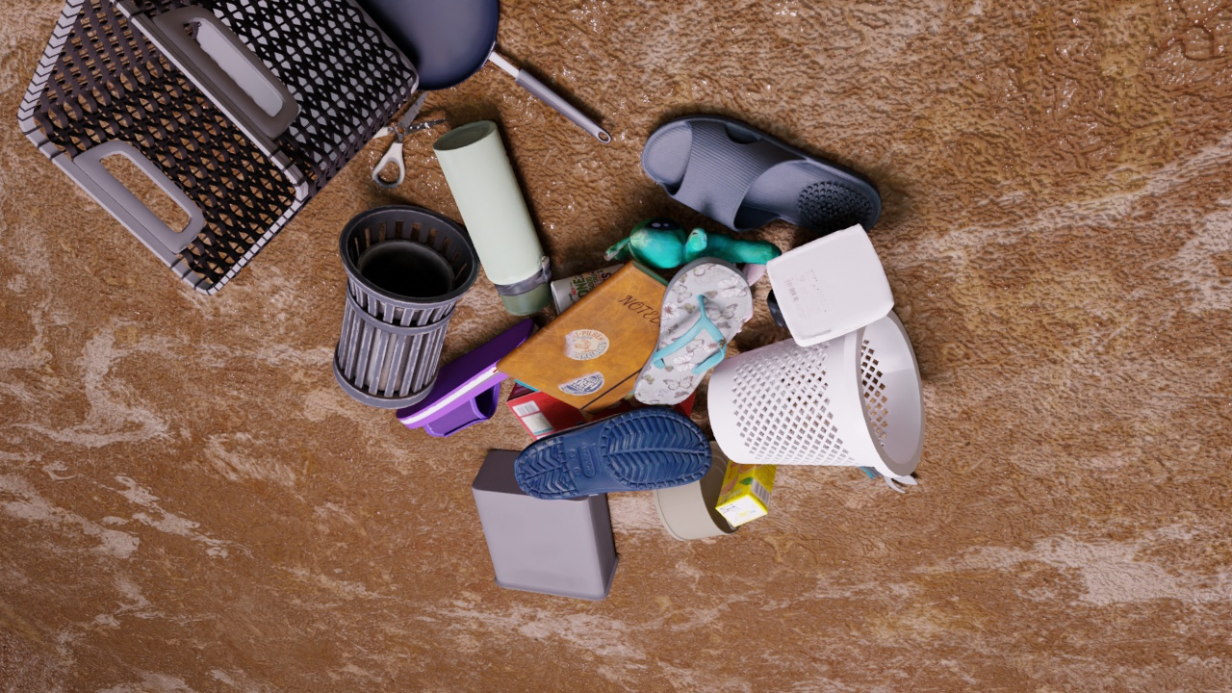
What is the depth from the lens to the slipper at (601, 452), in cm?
114.6
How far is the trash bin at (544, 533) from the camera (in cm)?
136.5
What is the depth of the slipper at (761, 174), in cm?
93.2
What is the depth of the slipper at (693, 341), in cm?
100.3
